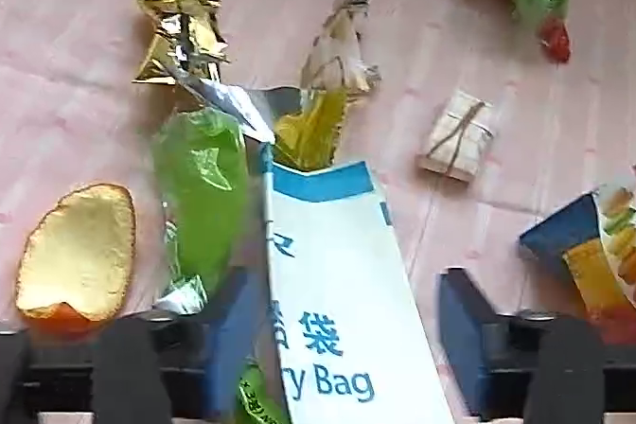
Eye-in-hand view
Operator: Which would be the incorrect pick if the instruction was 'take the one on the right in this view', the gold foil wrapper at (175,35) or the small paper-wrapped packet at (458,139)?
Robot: the gold foil wrapper
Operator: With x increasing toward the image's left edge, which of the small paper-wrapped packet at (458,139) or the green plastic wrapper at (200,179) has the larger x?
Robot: the green plastic wrapper
